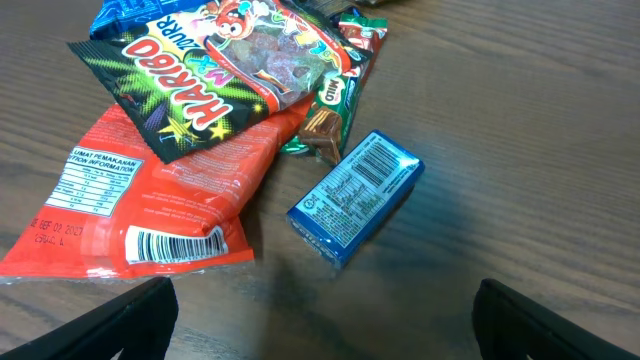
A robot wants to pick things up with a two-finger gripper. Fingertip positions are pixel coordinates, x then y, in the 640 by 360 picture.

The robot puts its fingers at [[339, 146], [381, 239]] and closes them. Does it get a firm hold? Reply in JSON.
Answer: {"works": false, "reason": "blocked"}

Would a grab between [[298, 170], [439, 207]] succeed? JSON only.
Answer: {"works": true}

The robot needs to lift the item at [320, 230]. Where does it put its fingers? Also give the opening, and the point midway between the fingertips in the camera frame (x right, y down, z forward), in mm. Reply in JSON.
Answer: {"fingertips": [[317, 171], [398, 235]], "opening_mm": 62, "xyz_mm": [20, 13, 192]}

